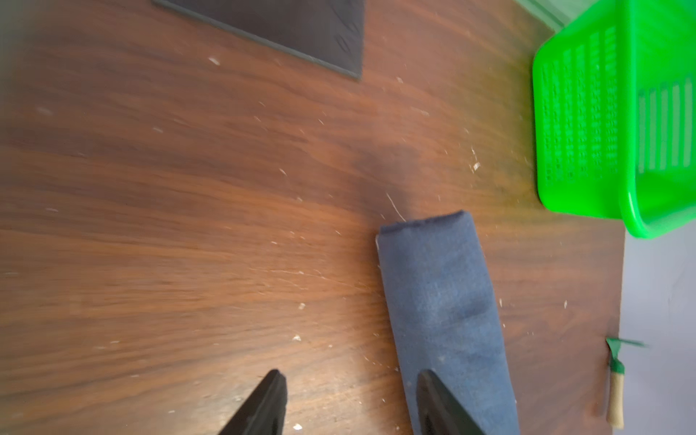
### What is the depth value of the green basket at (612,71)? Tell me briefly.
Looks like 9.7 inches.

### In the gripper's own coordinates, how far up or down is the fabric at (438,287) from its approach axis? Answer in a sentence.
It's 0.8 inches down in the gripper's frame.

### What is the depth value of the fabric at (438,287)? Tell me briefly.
Looks like 6.5 inches.

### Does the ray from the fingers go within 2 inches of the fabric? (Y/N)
N

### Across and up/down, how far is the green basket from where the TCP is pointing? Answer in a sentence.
It needs 10.6 inches right and 4.3 inches up.

